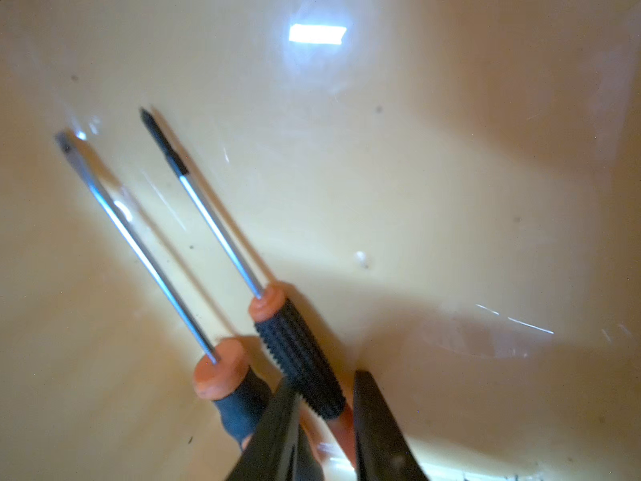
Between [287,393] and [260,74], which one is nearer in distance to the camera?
[260,74]

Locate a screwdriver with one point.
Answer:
[294,333]

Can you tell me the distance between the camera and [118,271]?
0.304 ft

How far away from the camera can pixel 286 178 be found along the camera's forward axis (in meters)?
0.072

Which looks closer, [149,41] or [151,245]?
[149,41]

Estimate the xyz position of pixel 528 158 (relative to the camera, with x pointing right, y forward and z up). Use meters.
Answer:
(0.047, 0.059, 0.017)

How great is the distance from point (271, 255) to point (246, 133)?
32 millimetres

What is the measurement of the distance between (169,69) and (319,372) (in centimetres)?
8.8

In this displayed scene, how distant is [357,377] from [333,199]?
0.185ft

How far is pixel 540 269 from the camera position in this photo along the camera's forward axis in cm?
6.7

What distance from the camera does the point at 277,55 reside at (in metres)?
0.061

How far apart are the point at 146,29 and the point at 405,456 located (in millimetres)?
110

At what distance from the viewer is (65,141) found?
79 millimetres

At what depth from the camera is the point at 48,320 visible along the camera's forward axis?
0.254 ft

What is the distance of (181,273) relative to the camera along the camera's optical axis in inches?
3.51

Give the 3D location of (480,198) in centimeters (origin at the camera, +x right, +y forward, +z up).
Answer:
(3.9, 6.4, 0.9)

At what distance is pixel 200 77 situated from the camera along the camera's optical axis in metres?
0.066
